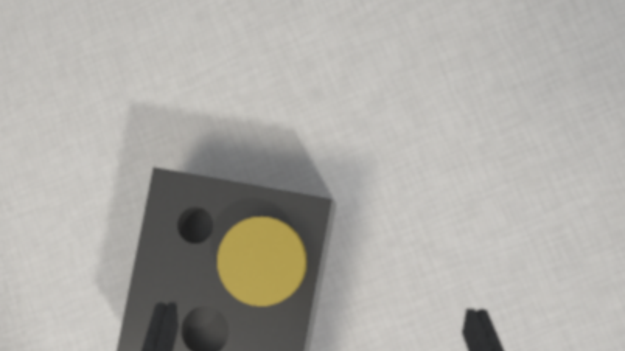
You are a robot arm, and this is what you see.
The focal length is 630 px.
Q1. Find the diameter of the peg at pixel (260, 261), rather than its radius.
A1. 5.1 cm.

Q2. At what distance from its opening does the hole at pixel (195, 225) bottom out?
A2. 2.1 cm.

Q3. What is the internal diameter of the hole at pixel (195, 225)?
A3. 2.3 cm.

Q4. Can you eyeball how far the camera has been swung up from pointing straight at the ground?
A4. 8°.

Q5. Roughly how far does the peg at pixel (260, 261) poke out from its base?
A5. 1.1 cm.

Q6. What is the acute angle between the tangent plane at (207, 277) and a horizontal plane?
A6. 0°.

